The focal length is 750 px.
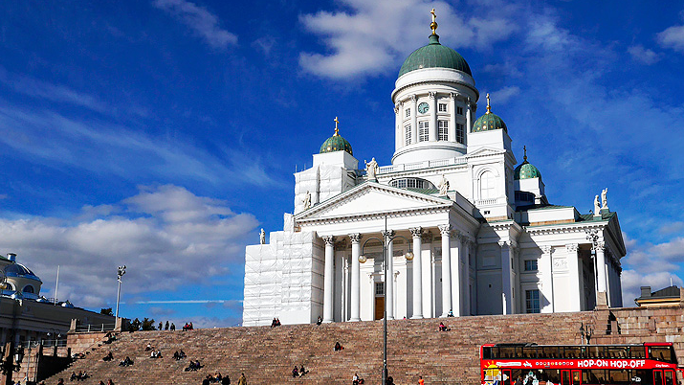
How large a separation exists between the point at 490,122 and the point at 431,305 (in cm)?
1936

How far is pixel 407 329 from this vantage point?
48995 millimetres

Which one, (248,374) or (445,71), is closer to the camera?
(248,374)

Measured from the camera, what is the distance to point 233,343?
51378 millimetres

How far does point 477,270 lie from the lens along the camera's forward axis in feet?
215

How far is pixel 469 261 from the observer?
64.1 metres

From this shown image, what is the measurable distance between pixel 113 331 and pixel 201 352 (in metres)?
10.1

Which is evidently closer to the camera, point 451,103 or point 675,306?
point 675,306

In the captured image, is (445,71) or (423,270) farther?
(445,71)

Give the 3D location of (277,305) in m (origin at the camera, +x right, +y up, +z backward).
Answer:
(-5.58, -9.82, -65.87)

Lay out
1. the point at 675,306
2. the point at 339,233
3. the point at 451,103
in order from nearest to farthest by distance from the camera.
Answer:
the point at 675,306 → the point at 339,233 → the point at 451,103

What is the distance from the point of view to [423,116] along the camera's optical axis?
7748cm

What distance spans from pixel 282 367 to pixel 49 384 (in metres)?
14.9

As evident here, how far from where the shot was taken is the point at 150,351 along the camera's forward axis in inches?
2043

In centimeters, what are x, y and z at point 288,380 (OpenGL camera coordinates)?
(-302, -1064, -4261)

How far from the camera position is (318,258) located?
64607mm

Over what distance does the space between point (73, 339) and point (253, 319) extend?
16.6 meters

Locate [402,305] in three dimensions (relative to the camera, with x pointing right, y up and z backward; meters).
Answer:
(5.18, -9.64, -64.34)

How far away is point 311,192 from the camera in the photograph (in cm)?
7251

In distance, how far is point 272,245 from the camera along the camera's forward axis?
224 ft

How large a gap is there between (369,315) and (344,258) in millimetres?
5553

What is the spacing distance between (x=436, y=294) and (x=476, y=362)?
22703mm

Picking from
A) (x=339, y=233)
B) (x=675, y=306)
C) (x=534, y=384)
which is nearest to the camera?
(x=534, y=384)
